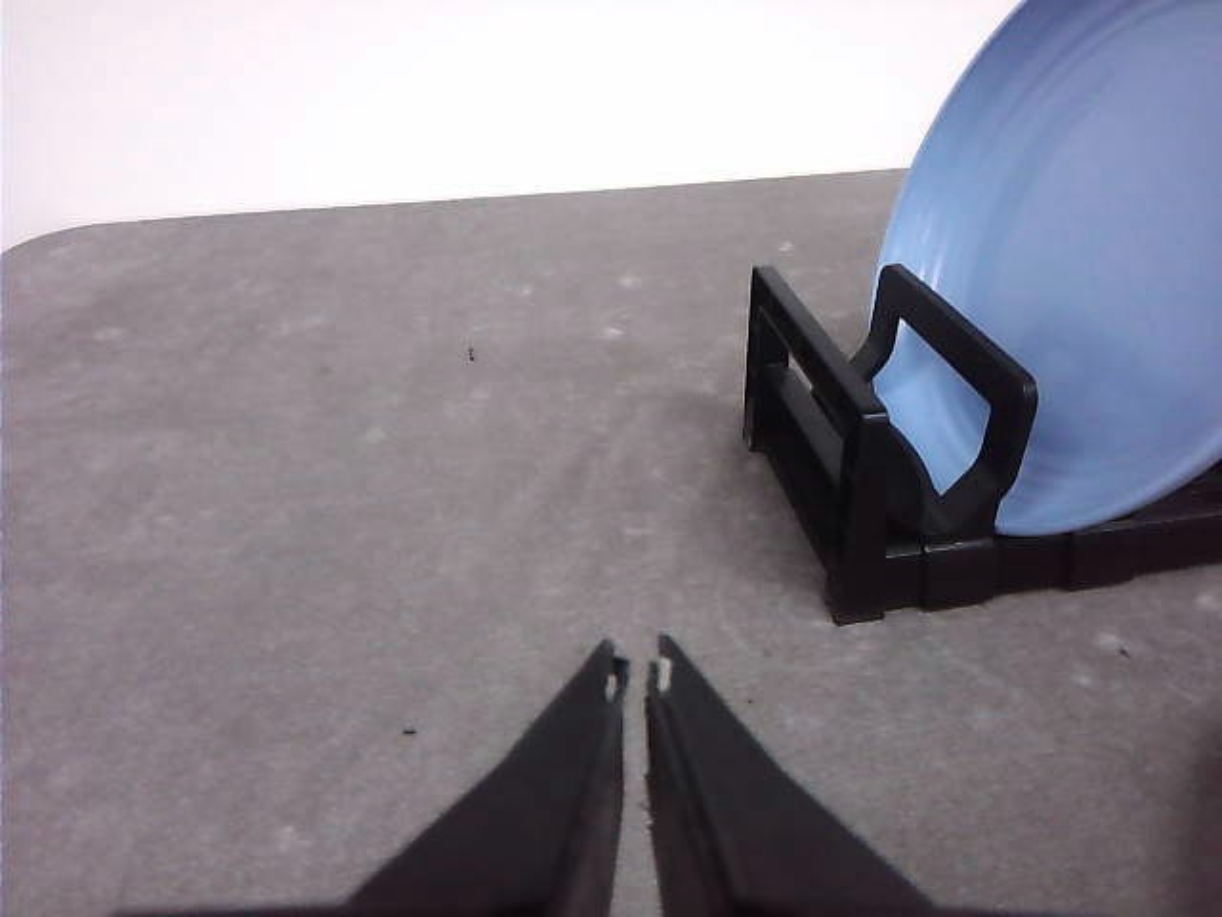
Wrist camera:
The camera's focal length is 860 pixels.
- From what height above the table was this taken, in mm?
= 207
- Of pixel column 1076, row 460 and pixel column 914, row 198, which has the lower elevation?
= pixel column 1076, row 460
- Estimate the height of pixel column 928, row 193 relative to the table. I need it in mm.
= 90
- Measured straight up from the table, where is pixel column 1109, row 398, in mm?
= 58
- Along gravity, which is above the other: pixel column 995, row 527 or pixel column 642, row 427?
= pixel column 995, row 527
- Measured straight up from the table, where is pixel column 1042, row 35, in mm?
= 152
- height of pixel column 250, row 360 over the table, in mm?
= 0
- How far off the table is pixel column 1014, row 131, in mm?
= 118
